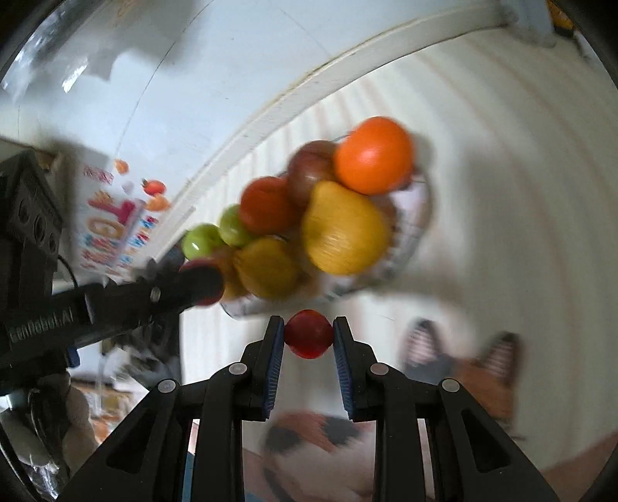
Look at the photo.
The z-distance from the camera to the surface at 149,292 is 3.6 in.
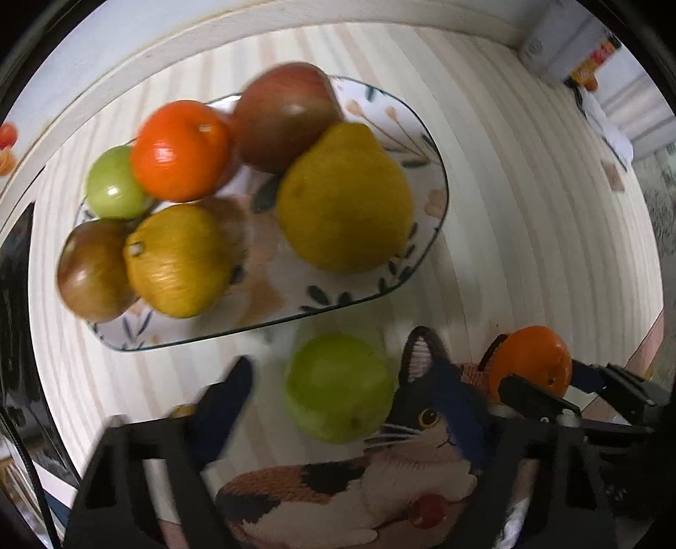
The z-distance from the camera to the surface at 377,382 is 4.0 in.
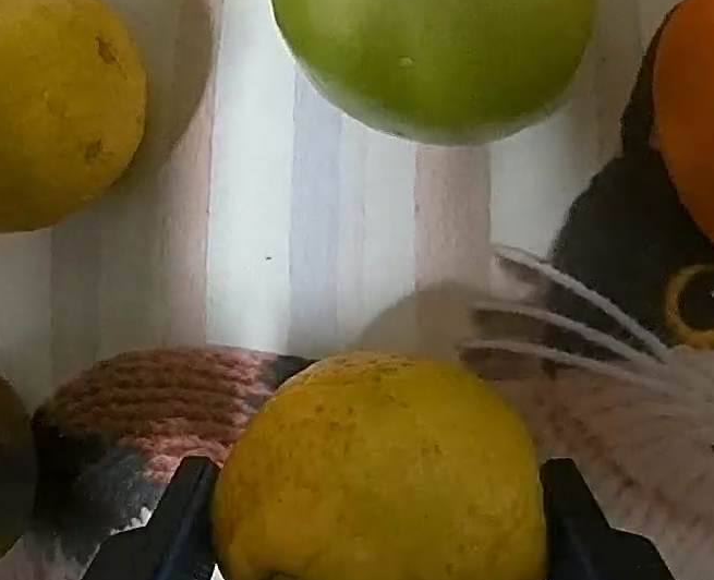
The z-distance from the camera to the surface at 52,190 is 5.2 in.
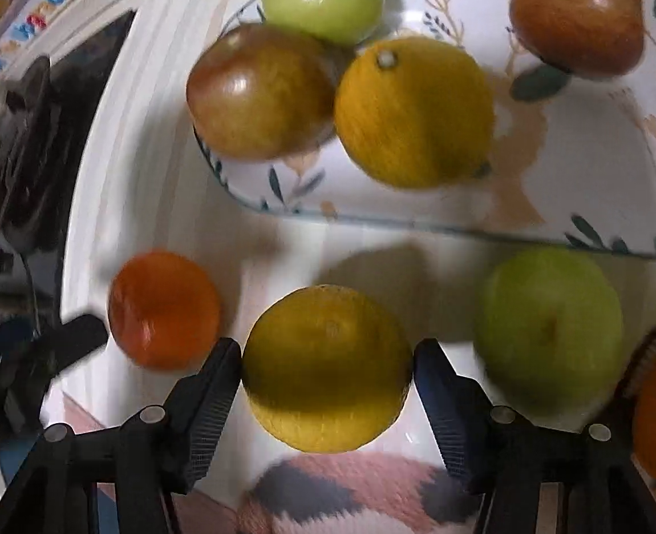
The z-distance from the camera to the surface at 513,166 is 5.0 in.
